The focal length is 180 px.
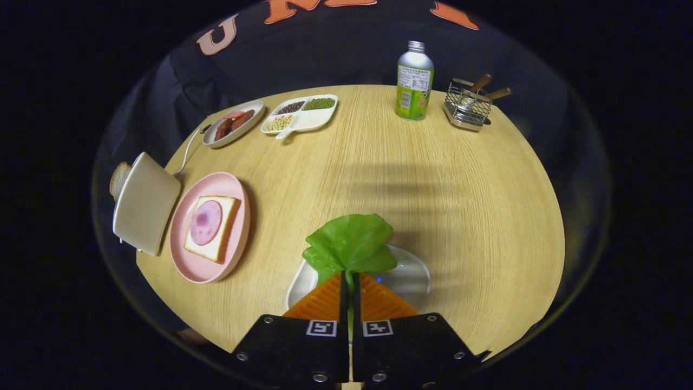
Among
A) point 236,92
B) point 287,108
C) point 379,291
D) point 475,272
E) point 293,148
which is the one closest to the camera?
point 379,291

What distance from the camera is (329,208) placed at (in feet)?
0.738

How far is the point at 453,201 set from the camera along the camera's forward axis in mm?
208

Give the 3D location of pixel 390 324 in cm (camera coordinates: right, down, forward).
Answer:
(1.8, 6.6, 6.3)

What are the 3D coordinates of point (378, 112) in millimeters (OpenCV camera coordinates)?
(54, -207, 313)

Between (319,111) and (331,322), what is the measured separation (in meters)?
0.379

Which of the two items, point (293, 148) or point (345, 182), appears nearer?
point (345, 182)

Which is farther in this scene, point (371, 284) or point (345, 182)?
point (345, 182)

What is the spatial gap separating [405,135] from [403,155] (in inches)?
2.16

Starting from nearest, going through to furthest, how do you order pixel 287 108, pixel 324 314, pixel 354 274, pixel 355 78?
pixel 324 314 < pixel 354 274 < pixel 287 108 < pixel 355 78

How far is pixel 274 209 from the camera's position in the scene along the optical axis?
23.4 centimetres

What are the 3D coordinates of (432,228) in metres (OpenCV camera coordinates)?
(0.096, 0.037, 0.195)

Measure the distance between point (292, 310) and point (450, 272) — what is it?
0.563 ft

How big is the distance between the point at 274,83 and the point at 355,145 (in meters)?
0.619

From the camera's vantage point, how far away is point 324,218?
21.9cm

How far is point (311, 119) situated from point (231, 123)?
0.867ft

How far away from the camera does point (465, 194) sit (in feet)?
0.691

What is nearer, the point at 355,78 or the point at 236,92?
the point at 355,78

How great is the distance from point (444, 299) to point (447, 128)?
0.320 metres

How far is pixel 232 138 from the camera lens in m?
0.324

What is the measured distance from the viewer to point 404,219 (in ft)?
0.678

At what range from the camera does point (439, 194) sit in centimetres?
21.6

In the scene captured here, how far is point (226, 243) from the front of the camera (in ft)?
0.642
